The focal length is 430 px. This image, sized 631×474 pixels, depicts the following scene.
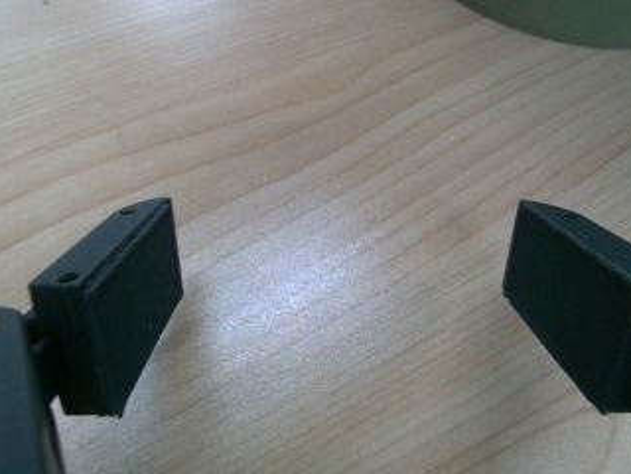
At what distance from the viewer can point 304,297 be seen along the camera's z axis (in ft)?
0.38

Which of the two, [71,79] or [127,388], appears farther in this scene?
[71,79]

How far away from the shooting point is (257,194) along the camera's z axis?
12.9 centimetres

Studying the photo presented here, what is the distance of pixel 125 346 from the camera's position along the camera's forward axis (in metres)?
0.07

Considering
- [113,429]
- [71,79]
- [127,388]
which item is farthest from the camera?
[71,79]

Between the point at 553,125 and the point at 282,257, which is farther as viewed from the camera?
the point at 553,125

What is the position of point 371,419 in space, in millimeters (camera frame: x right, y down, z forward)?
(14, 44, 103)

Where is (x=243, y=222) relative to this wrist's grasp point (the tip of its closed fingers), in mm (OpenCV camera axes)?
(-27, 0, 17)

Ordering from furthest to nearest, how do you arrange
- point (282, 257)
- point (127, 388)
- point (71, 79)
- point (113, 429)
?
point (71, 79)
point (282, 257)
point (113, 429)
point (127, 388)

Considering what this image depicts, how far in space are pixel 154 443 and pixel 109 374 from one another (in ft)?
0.12

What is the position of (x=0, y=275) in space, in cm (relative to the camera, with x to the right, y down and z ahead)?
(-8.3, 1.0, 11.3)

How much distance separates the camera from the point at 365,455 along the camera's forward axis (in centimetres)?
9.9

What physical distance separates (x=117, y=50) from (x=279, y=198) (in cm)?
8.3

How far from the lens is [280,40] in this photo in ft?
0.52

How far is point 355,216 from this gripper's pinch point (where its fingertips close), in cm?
2.1

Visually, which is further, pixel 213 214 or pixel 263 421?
pixel 213 214

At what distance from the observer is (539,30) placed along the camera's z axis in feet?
0.55

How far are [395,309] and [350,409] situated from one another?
29 millimetres

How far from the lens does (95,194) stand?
12.5cm

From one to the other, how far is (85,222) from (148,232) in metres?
0.05

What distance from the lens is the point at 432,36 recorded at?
16.5 cm

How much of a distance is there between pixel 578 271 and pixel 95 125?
13.9 cm

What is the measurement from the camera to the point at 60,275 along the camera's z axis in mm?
67

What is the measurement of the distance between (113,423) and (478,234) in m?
0.11

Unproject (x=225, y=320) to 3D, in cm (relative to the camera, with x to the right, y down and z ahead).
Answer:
(-2.3, 2.2, 11.1)

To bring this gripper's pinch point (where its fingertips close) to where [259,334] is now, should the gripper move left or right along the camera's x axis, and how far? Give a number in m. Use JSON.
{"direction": "left", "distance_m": 0.020}

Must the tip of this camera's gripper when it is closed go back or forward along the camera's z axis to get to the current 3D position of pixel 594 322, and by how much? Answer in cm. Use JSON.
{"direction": "back", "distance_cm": 3.2}
